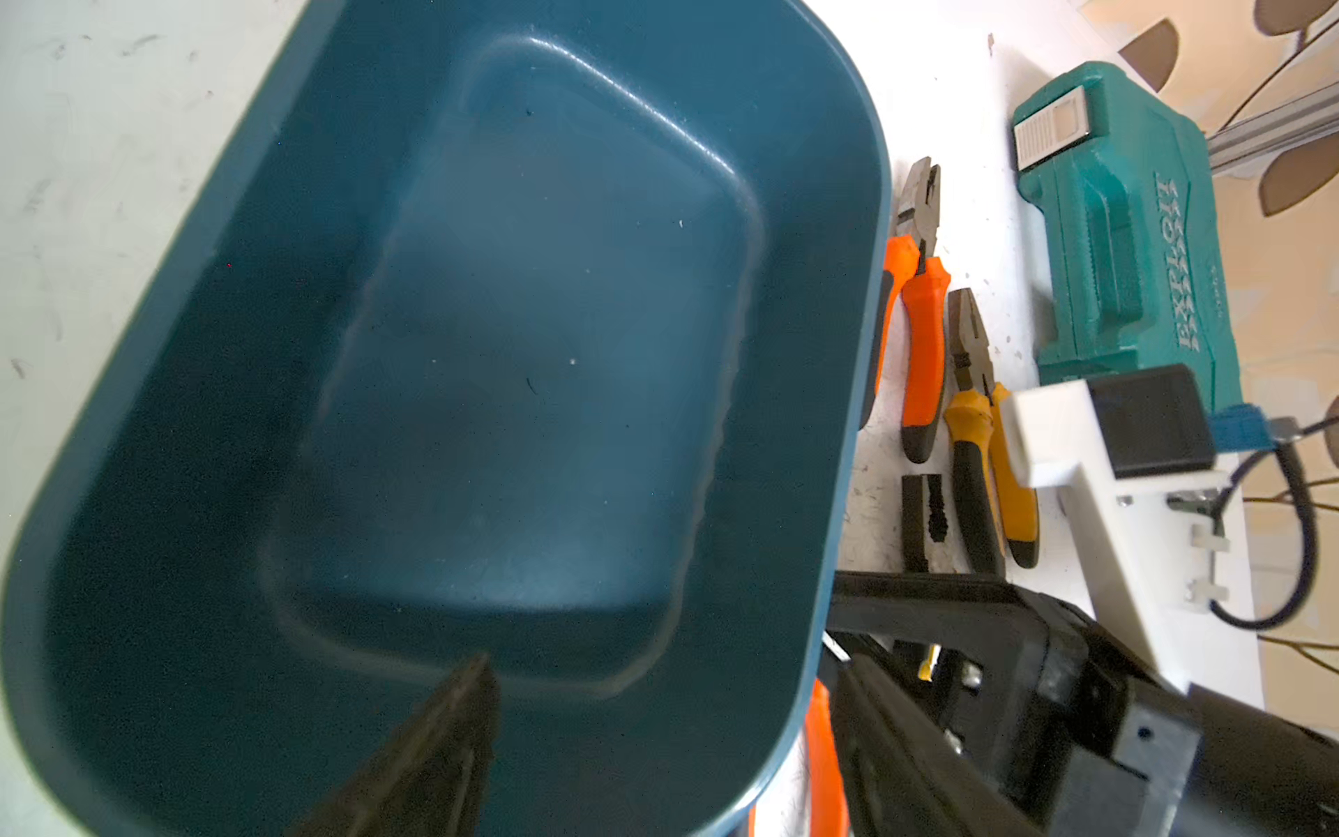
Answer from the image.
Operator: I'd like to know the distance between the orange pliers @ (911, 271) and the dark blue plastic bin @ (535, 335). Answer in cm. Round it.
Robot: 20 cm
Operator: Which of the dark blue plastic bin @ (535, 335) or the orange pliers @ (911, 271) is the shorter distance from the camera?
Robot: the dark blue plastic bin
